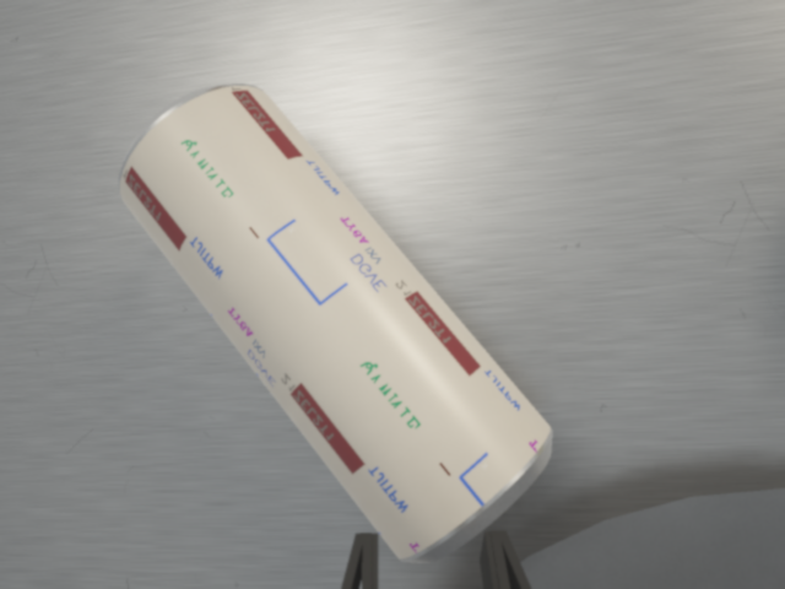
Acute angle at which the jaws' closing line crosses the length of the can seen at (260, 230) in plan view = 50°
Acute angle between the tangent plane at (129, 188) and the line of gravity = 48°
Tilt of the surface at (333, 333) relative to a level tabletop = 6°
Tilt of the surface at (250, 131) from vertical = 48°
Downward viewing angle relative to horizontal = 79°
